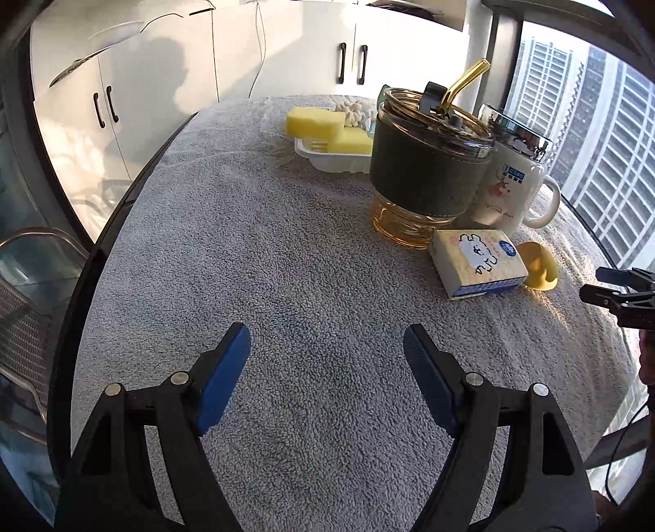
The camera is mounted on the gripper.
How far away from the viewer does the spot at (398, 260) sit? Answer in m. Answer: 0.192 m
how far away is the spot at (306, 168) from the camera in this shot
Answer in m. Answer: 0.278 m
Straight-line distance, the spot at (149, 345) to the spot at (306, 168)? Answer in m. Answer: 0.239 m
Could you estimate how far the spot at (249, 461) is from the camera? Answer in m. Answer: 0.097 m
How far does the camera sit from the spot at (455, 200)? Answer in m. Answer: 0.154 m
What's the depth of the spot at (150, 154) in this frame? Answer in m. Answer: 0.623 m
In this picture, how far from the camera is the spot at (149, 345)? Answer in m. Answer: 0.133 m
